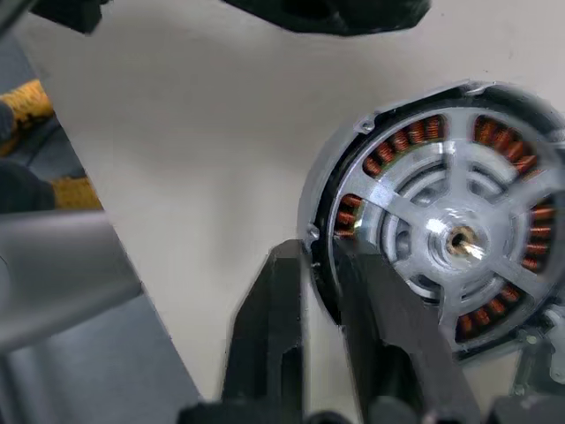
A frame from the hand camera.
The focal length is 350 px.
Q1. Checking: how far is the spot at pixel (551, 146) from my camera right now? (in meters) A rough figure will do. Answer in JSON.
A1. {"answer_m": 0.09}

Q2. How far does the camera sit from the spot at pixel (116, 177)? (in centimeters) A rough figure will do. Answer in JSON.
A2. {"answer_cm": 15}

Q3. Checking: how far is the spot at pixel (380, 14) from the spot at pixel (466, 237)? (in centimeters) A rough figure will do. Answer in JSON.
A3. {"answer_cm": 6}

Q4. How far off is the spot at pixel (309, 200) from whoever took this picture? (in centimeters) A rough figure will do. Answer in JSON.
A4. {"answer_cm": 10}

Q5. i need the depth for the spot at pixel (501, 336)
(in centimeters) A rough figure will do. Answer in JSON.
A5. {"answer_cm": 10}

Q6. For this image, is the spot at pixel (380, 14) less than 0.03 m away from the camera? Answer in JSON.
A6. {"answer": false}

